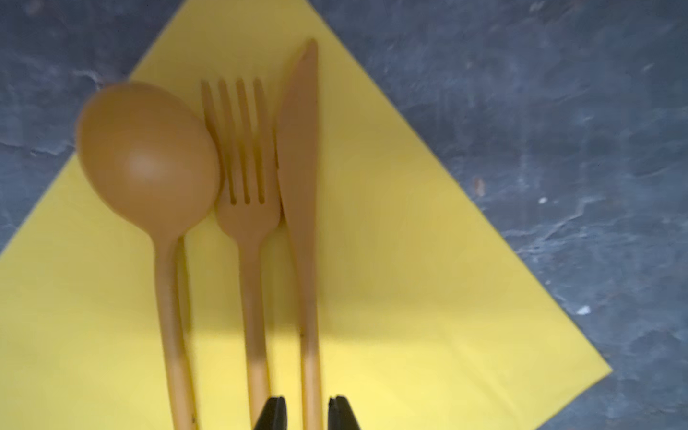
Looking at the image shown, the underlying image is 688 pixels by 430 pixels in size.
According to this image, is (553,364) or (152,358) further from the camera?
(553,364)

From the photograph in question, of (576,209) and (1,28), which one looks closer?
(1,28)

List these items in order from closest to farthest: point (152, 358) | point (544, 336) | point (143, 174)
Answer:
point (143, 174) → point (152, 358) → point (544, 336)

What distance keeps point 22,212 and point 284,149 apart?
0.313ft

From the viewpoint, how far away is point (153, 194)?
0.094 m

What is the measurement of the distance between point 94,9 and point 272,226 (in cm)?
8.3

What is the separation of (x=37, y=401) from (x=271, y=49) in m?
0.155

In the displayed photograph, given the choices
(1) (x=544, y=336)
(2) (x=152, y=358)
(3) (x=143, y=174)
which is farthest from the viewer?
(1) (x=544, y=336)

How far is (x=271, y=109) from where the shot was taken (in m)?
0.105

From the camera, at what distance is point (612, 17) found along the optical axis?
4.62 inches

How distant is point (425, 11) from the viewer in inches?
4.26

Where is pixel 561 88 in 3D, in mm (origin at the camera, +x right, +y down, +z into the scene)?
(71, -39, 119)

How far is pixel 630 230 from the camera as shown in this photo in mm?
133

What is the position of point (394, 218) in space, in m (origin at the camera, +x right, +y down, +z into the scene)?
(0.017, 0.001, 0.118)

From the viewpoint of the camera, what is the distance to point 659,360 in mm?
147

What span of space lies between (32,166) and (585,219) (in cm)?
19.6

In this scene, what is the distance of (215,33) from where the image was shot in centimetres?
9.9

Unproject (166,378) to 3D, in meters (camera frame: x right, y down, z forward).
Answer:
(-0.067, 0.058, 0.111)

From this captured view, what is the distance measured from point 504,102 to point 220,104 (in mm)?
94

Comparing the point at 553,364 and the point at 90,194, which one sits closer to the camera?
the point at 90,194

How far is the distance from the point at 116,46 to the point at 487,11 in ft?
0.387

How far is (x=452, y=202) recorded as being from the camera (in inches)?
4.74

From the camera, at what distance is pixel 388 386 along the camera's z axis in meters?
0.131
